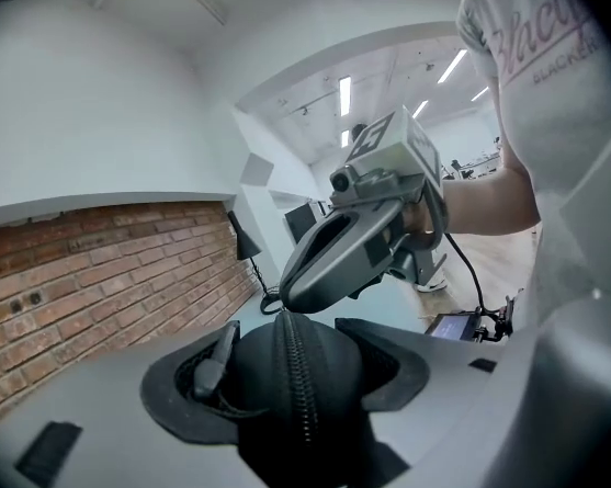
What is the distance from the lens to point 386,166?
0.117 m

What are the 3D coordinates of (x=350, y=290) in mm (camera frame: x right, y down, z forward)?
(29, 30, 104)

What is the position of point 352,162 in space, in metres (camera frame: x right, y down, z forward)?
(0.044, -0.074, 0.142)

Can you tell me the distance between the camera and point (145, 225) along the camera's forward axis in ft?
1.724

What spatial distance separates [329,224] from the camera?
0.151 metres

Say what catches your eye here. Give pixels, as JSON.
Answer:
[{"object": "black glasses case", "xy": [293, 426]}]

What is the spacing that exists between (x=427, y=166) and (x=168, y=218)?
3.061 ft

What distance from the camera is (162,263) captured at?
563 mm

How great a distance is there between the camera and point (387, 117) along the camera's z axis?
0.125 m

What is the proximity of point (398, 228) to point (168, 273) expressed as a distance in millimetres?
813

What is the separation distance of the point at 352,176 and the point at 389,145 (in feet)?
0.155

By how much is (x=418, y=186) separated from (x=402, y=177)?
0.86 inches

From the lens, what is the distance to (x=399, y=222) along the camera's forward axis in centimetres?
11.8

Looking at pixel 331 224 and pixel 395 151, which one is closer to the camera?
pixel 395 151

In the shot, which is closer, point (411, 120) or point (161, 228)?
point (411, 120)

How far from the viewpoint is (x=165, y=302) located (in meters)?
0.518

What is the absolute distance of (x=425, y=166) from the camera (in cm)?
10.2
